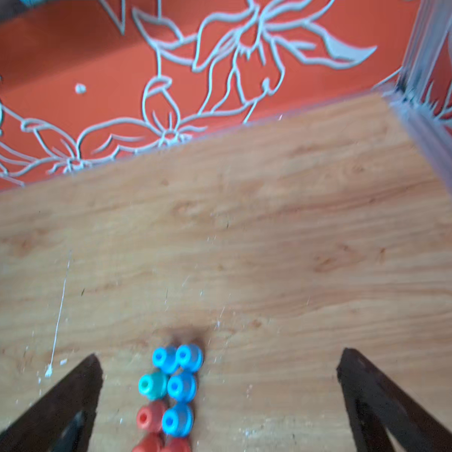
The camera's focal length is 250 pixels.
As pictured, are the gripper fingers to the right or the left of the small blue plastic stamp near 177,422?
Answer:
right
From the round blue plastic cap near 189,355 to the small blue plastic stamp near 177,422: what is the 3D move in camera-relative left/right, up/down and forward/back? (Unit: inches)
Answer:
left 0.3 in / down 1.8 in / back 1.1 in
